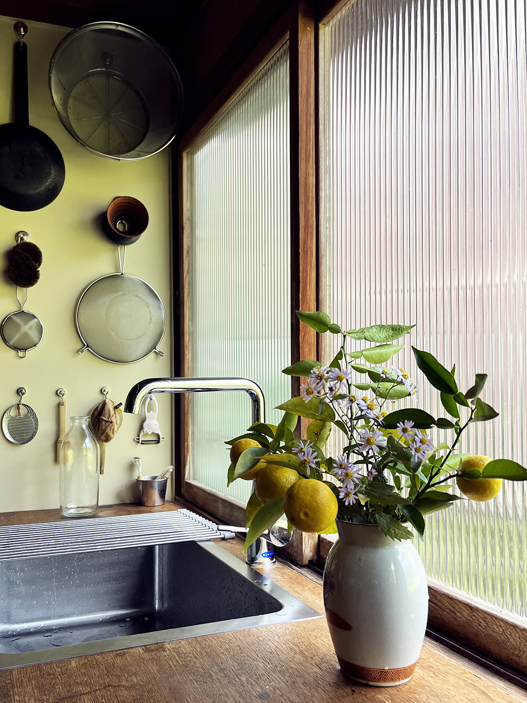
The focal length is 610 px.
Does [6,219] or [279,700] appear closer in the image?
[279,700]

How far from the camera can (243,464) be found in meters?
0.73

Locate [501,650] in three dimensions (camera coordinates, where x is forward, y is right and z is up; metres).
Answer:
(0.76, 0.30, -0.37)

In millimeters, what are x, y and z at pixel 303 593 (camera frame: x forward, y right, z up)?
(1067, 70, -424)

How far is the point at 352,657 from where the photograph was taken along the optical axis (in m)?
0.70

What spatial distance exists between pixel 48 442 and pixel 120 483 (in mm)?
262

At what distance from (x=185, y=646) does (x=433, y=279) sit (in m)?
0.64

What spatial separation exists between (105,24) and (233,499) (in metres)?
1.34

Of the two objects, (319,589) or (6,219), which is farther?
(6,219)

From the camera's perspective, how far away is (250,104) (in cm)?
156

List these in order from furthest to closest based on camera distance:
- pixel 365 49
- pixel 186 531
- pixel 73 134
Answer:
pixel 73 134 → pixel 186 531 → pixel 365 49

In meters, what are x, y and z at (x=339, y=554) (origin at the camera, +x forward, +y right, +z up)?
(0.72, 0.09, -0.24)

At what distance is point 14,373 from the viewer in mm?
1824

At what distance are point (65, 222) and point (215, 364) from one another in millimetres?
650

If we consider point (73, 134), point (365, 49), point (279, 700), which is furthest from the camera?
point (73, 134)

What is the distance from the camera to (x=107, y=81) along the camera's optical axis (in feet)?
5.67

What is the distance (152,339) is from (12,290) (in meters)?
0.44

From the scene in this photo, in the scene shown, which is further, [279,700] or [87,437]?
[87,437]

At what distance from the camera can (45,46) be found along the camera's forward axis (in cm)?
190

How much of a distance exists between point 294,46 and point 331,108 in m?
0.16

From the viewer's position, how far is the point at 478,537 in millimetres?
808

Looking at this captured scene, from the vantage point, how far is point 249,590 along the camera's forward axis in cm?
113

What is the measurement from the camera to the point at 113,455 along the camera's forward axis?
1932mm
